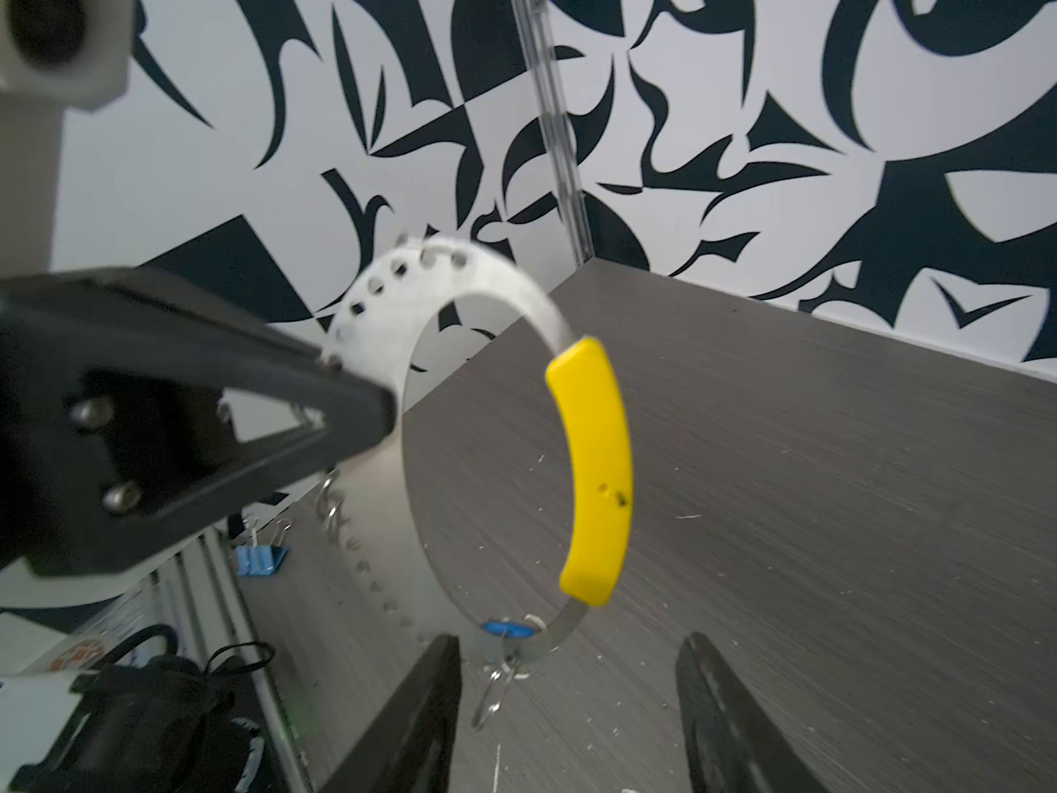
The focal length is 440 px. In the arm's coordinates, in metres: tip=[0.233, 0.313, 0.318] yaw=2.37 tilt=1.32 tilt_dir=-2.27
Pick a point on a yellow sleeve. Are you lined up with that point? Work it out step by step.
Yellow sleeve: at (594, 466)
Spot straight below the gripper: below the picture
Gap right in the picture ~ 0.008 m
Gap up in the picture ~ 0.048 m
Picture right, in the arm's axes = (cos(yaw), sin(yaw)) = (cos(2.37), sin(2.37)) = (-0.717, 0.697)
Picture up, in the arm's axes = (-sin(yaw), cos(yaw)) = (-0.697, -0.717)
Move = gap right * picture right + gap up * picture up = 0.008 * (-0.717, 0.697) + 0.048 * (-0.697, -0.717) = (-0.039, -0.029) m
Target = tip + move = (0.233, 0.313) + (-0.039, -0.029) = (0.194, 0.284) m
Length of the move = sqrt((-0.039)**2 + (-0.029)**2) = 0.049 m
Lined up (within 0.02 m)? 0.049 >= 0.02, so no
